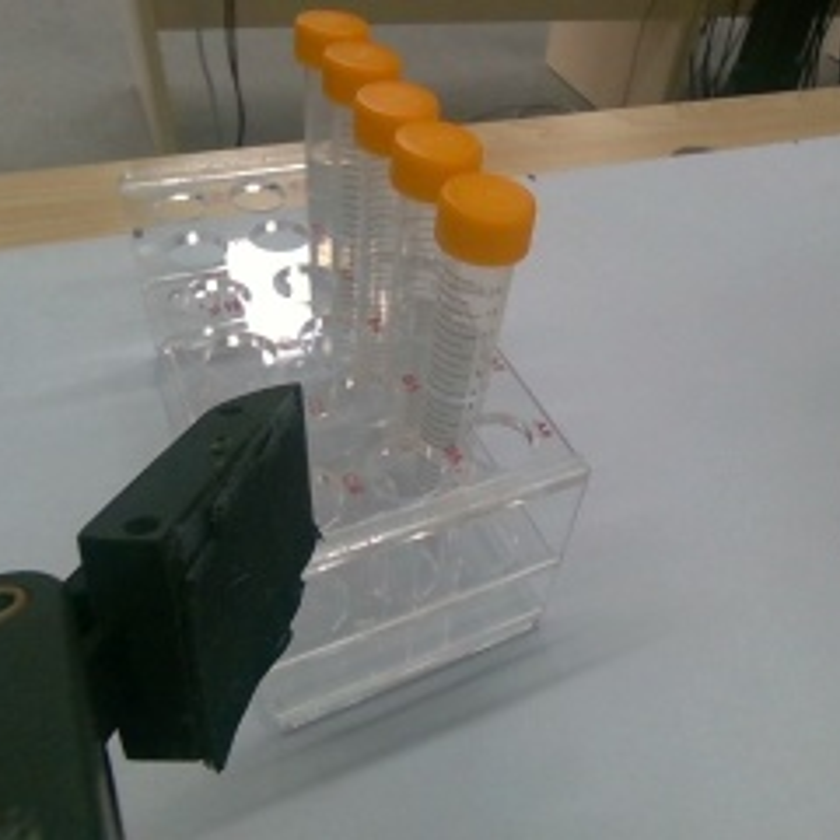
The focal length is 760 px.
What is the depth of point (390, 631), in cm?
19.7
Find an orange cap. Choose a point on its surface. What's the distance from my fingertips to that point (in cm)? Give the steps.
Where the fingertips would meet: at (572, 462), depth ~ 11.2 cm
Orange cap: at (484, 204), depth ~ 15.7 cm
Forward = object depth - fingertip depth = 15.7 - 11.2 = 4.5 cm
Right of the fingertips ~ -1.4 cm
Down from the fingertips ~ -5.1 cm
Straight-line distance = sqrt(forward**2 + right**2 + down**2) = sqrt(4.5**2 + (-1.4)**2 + (-5.1)**2) = 6.9 cm
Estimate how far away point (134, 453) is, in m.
0.25
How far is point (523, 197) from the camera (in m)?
0.16
